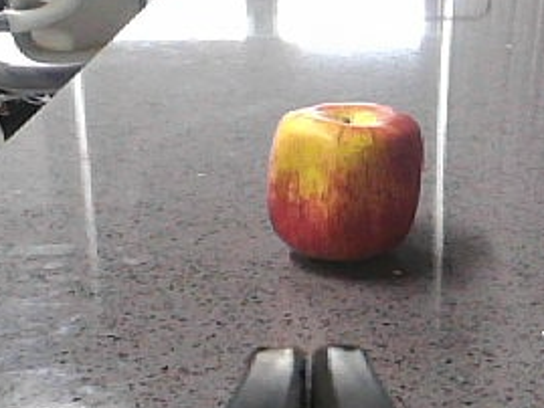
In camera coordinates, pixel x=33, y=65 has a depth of 2.456 meters.
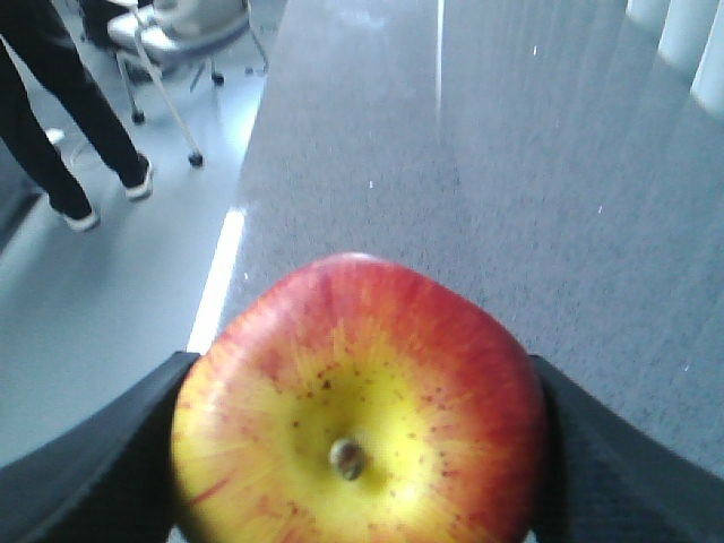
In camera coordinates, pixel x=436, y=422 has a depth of 0.092 meters.
